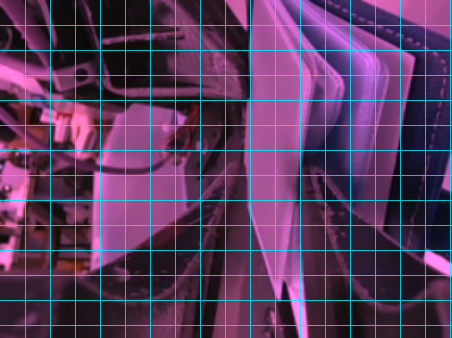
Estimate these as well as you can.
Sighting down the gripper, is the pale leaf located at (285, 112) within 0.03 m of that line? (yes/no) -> yes
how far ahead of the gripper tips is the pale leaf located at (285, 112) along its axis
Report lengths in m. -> roughly 0.009 m
